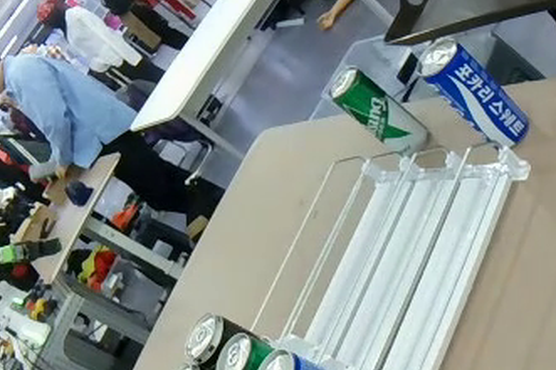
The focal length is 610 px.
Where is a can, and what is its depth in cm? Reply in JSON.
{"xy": [451, 68], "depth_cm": 57.9}
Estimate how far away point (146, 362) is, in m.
1.063
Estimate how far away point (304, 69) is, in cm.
363.5
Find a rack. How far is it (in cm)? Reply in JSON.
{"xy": [387, 286], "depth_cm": 66.5}
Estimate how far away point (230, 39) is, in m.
1.928
